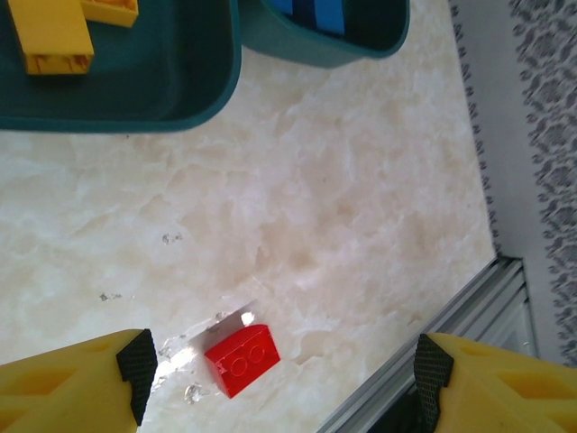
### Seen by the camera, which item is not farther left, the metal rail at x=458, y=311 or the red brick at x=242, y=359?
the metal rail

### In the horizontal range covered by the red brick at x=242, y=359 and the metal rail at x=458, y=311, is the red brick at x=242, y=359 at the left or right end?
left

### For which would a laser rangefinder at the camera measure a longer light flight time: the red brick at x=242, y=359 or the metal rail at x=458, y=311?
the metal rail

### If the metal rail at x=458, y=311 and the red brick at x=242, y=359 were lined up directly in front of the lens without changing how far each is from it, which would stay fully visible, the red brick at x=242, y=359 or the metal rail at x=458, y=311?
the red brick

